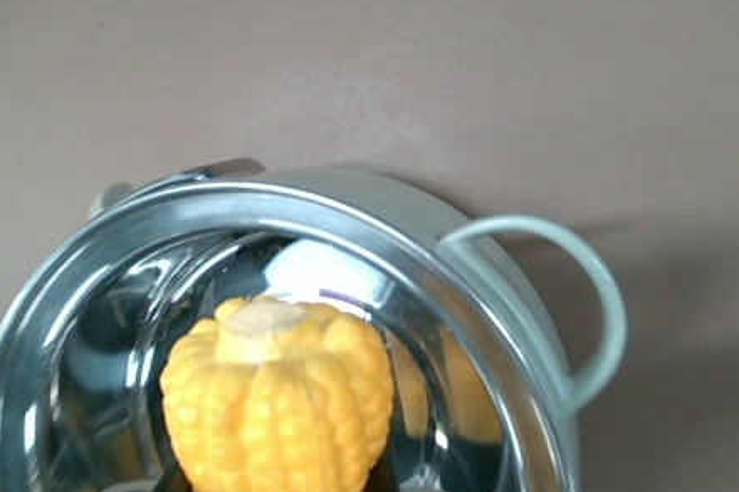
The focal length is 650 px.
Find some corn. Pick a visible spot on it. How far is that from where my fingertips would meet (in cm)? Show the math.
Where the fingertips would meet: at (294, 459), depth ≈ 16.4 cm
Corn: at (274, 387), depth ≈ 12.0 cm
Ahead = object depth − fingertip depth = 12.0 − 16.4 = -4.4 cm
Right of the fingertips ≈ -0.1 cm
Down from the fingertips ≈ -2.9 cm
Total distance = √(ahead² + right² + down²) = √((-4.4)² + (-0.1)² + (-2.9)²) = 5.3 cm
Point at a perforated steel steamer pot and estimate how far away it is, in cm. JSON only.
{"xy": [69, 422], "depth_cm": 28.5}
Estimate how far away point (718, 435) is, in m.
0.310
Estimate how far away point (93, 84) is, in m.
0.395
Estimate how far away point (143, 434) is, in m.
0.321
